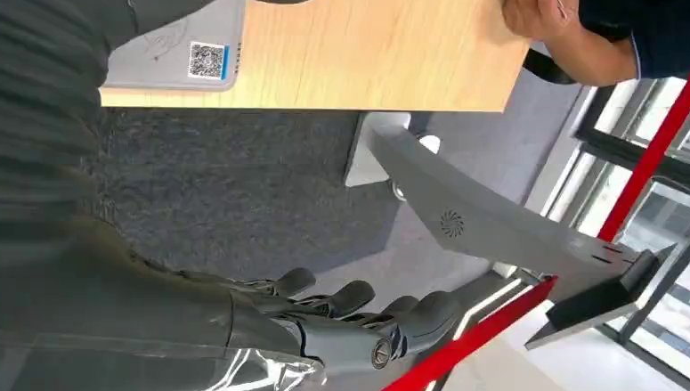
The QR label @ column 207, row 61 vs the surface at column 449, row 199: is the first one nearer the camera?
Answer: Yes.
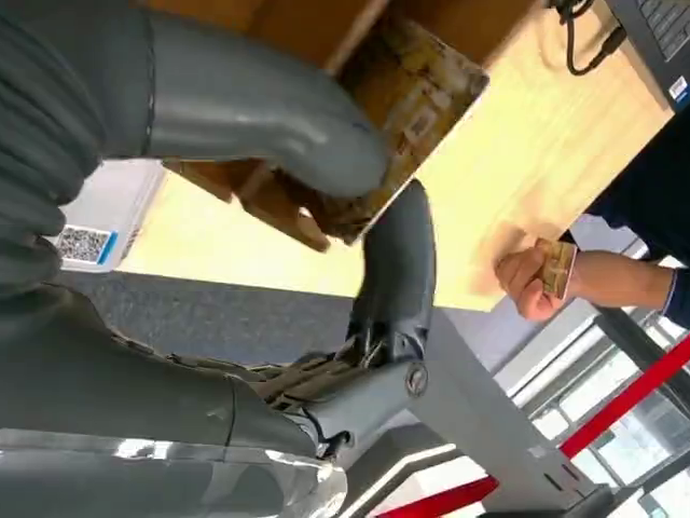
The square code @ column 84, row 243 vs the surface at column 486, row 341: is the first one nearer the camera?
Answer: Yes.
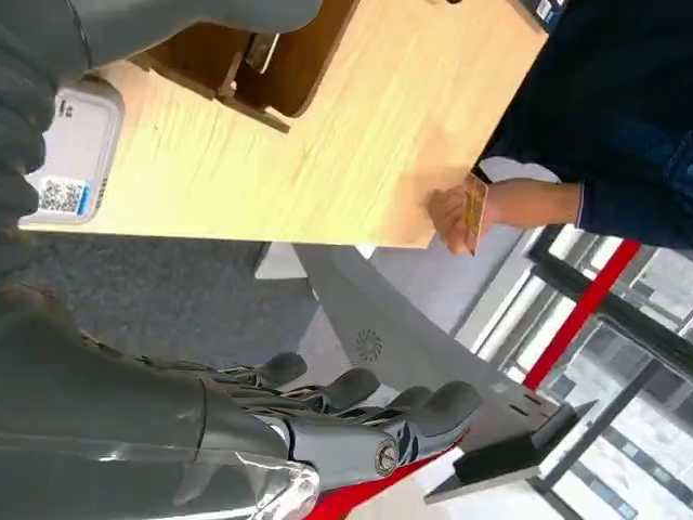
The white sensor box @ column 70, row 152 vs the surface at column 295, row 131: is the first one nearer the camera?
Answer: Yes.
